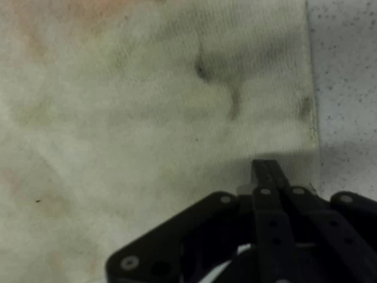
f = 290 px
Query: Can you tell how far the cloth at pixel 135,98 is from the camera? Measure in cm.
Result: Close to 16.1 cm.
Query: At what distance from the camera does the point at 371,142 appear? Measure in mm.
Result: 185 mm from the camera.
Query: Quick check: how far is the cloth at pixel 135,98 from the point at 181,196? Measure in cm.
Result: Looks like 7.6 cm.
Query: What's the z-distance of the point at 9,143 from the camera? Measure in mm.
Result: It's about 178 mm away.
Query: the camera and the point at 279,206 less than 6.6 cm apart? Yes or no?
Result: No.
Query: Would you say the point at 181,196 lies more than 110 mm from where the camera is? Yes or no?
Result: Yes.
